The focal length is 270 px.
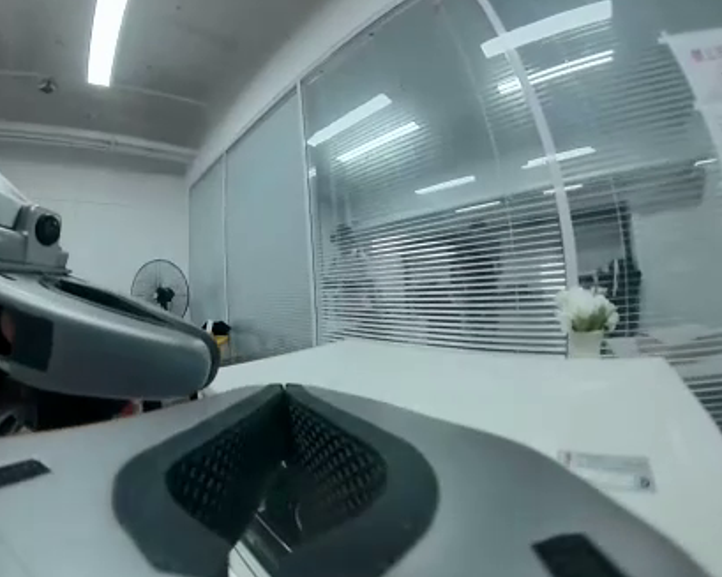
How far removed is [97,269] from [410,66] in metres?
3.22

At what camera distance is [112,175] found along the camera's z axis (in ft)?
6.56

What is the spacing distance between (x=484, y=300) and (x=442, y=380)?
2.355 feet

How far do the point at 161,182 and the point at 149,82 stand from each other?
1.22m

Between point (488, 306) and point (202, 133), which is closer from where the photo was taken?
point (488, 306)

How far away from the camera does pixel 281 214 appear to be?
1499mm

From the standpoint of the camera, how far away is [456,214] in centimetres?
90.9

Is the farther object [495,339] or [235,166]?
[235,166]

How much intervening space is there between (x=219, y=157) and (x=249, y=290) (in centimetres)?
135.4

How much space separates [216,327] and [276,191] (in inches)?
41.68

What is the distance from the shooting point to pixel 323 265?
4.301 ft

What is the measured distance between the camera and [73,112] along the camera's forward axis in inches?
55.20

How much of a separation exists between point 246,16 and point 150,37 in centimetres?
95.5

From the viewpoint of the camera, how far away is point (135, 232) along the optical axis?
87.42 inches

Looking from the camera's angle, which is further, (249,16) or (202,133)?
(202,133)

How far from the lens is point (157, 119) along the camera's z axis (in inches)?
85.72

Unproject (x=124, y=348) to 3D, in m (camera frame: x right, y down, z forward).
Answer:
(-0.071, 0.021, 0.061)

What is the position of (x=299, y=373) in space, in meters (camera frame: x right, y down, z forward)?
(-0.061, 0.089, 0.267)

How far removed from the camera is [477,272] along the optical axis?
88.6 centimetres

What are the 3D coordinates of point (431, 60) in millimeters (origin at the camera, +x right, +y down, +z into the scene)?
(333, -875, 858)

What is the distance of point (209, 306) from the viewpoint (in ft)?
7.47

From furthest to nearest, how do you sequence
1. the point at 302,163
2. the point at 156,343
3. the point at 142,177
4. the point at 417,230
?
the point at 142,177, the point at 302,163, the point at 417,230, the point at 156,343

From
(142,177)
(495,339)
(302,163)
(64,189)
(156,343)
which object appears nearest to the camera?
(156,343)
